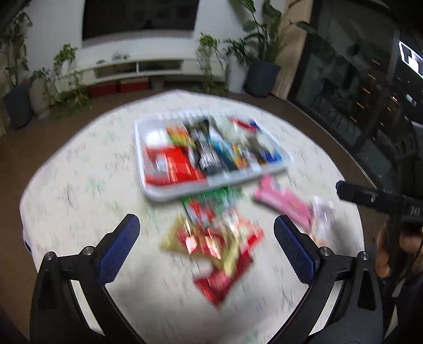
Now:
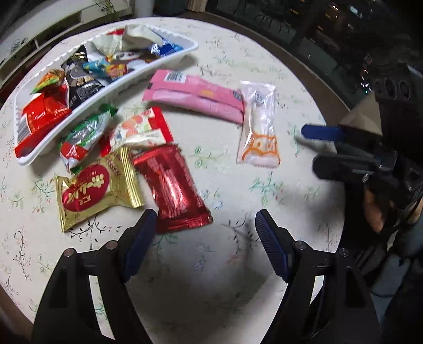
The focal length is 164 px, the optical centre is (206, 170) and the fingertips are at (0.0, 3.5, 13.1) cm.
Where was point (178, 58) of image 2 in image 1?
[280, 170]
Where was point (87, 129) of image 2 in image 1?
[213, 199]
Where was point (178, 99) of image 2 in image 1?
[275, 203]
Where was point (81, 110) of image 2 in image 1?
[214, 183]
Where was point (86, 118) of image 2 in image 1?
[213, 190]
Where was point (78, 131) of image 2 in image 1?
[206, 197]
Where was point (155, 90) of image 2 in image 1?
[263, 192]
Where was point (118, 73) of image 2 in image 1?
[241, 167]
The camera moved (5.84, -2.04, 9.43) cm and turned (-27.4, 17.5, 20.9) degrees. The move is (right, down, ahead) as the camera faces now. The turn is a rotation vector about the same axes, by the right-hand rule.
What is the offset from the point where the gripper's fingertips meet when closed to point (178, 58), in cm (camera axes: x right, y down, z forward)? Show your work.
In image 1: (280, 170)
Lens distortion: too large to triangulate
Depth ~ 21.0 cm
Right of the camera ~ -4.4 cm
Down from the camera ~ -17.3 cm
Offset = (right, down, depth) - fingertips = (-4.4, -17.3, 21.0) - (0.0, 3.5, 13.1) = (-4.4, -20.8, 7.9) cm
Is that point where the fingertips would close? no
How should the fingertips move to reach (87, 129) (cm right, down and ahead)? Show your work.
In image 1: (213, 199)
Lens distortion: too large to triangulate
Depth ~ 13.0 cm
Right of the camera ~ -12.0 cm
Down from the camera ~ -4.2 cm
Offset = (right, down, depth) - fingertips = (-12.0, -4.2, 13.0) - (0.0, 3.5, 13.1) = (-12.0, -7.7, -0.1) cm
Is that point where the fingertips would close? no
